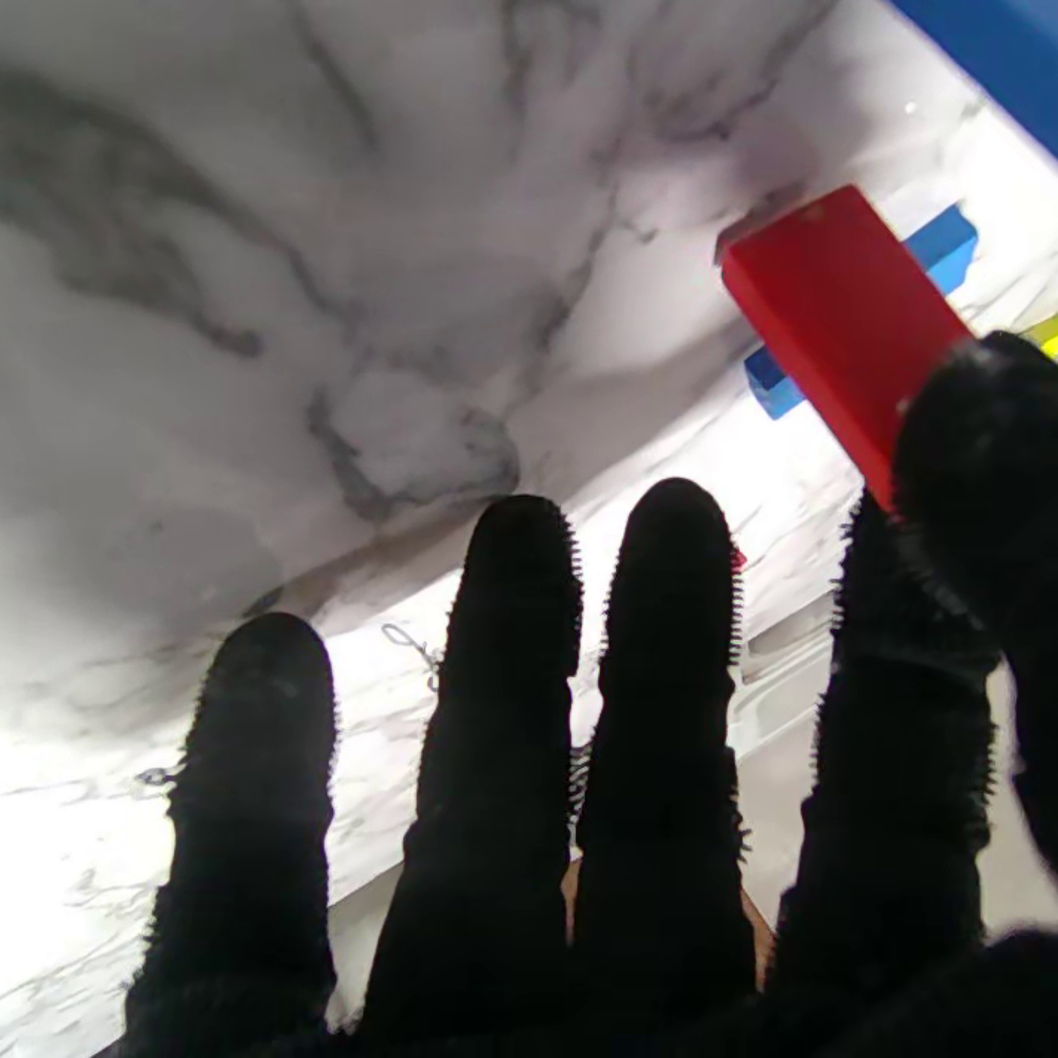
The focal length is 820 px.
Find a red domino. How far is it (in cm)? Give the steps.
Pixel: (845, 317)
Edge pixels: (791, 380), (932, 278)
Size in pixels = √((932 − 791)² + (380 − 278)²) = 174 px
True size ≈ 2.3 cm
Distance = focal length × true size ÷ size in pixels = 820 × 2.3 ÷ 174 = 10.8 cm
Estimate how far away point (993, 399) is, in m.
0.076
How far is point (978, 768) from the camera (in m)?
0.118
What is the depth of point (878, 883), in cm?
11.1
